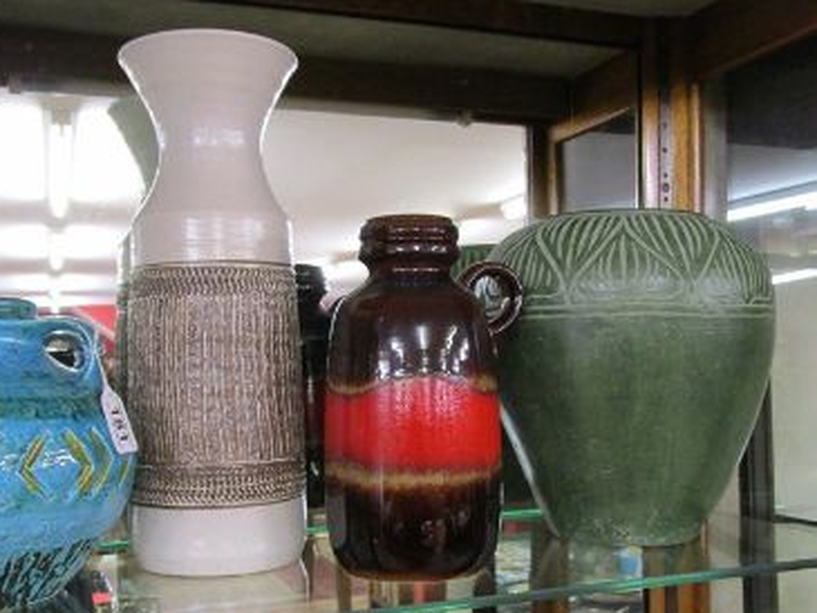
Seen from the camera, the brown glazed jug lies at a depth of 36.7 inches.
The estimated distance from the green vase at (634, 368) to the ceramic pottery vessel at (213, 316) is 12.7 inches.
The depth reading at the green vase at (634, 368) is 38.7 inches.
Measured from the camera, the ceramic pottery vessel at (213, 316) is 38.7 inches away.
